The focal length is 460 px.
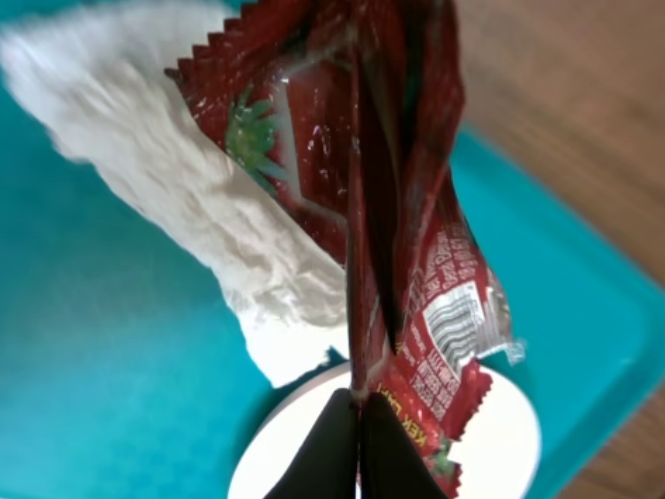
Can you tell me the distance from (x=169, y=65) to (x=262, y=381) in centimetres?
16.0

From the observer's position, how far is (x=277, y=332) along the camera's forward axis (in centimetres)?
22.3

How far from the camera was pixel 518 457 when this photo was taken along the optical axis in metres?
0.304

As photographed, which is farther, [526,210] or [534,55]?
[526,210]

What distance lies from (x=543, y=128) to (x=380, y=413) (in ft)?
0.643

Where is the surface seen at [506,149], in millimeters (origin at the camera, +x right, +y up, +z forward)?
(88, 50, 224)

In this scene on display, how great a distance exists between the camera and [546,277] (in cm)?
25.6

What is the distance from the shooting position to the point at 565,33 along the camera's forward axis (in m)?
0.208

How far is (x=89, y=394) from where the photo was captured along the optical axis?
234 mm

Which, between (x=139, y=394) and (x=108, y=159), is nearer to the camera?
(x=108, y=159)

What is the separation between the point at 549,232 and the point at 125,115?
21.2cm

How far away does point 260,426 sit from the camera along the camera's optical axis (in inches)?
10.20

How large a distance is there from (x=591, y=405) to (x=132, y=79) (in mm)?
332

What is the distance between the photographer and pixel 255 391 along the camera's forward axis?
0.821 ft

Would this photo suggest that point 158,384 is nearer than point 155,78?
No

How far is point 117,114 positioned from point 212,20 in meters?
0.052

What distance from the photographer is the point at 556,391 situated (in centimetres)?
29.1

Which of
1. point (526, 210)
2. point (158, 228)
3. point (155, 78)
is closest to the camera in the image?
point (155, 78)

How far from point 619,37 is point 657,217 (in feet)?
0.356

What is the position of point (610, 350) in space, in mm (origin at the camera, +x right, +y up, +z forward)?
(182, -66, 286)

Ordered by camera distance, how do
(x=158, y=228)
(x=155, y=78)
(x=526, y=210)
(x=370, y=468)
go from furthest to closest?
(x=526, y=210) → (x=158, y=228) → (x=155, y=78) → (x=370, y=468)

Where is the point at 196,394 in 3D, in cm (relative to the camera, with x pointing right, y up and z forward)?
(-7.1, -7.6, 24.5)

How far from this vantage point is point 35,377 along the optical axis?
0.225m
